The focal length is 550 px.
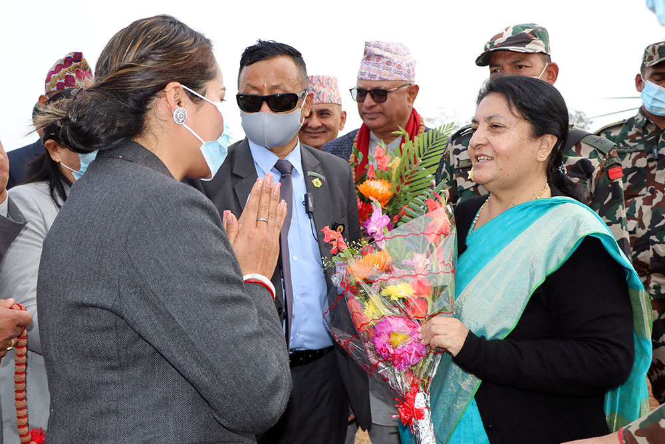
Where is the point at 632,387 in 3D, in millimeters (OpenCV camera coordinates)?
(1184, 650, 2158)

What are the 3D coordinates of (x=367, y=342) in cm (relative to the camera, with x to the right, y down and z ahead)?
(13, 46, 210)

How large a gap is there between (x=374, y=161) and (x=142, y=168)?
1.91m

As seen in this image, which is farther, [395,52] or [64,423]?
[395,52]

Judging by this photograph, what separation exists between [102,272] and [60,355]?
0.26 metres

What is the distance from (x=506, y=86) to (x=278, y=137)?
1245 millimetres

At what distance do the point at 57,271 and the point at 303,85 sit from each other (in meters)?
2.14

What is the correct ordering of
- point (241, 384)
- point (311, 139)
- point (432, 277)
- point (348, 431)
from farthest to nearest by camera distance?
point (311, 139) → point (348, 431) → point (432, 277) → point (241, 384)

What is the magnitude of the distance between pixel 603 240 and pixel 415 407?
94cm

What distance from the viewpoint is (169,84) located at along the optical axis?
5.21ft

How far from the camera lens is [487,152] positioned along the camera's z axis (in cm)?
242

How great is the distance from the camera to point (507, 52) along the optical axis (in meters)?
3.92

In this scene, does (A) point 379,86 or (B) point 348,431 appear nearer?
(B) point 348,431

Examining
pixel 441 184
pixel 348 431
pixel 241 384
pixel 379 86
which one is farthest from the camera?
pixel 379 86

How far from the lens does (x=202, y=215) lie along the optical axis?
4.60 feet

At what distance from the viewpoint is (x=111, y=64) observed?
159cm

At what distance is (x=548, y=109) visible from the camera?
2.36 metres

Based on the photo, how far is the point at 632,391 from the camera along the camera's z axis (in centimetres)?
216

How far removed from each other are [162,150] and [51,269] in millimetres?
453

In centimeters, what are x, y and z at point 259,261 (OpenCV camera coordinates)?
(-23, 12, 171)

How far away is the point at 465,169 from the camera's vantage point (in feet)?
12.7

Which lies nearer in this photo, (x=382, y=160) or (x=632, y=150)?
(x=382, y=160)

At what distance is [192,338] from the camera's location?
131 centimetres
